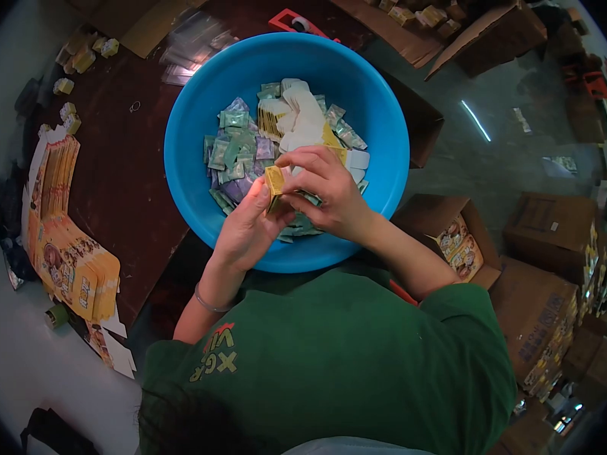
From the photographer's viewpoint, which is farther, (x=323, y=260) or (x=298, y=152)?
(x=323, y=260)

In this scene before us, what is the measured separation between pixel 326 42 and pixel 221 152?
25.8 centimetres

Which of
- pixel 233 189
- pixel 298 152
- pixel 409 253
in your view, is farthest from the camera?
pixel 233 189

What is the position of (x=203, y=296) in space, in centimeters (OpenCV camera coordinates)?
(-14.6, 10.2, 31.0)

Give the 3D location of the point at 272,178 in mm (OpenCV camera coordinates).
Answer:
(-40, -63, 295)

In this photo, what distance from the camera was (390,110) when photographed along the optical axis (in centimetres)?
32.7

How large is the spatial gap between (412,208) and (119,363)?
1269mm

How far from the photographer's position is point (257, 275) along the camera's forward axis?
424 mm

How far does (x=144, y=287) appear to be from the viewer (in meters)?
0.450

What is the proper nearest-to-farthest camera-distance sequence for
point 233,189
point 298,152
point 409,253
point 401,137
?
point 298,152 < point 409,253 < point 401,137 < point 233,189

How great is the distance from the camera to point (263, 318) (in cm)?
24.0

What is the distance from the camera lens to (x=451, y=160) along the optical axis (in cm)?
101.6

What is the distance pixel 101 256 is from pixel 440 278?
2.418ft

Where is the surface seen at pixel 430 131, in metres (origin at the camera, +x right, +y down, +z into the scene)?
(0.404, -0.300, 0.615)

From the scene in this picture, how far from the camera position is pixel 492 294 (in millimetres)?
998

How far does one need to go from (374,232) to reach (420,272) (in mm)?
101

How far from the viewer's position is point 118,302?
450mm

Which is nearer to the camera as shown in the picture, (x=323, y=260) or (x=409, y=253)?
(x=409, y=253)

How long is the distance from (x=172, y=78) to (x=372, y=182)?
1.583 ft

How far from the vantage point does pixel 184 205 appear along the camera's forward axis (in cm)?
31.3

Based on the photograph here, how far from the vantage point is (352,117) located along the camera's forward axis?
1.324 ft

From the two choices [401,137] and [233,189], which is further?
[233,189]

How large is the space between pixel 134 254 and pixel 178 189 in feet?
0.900
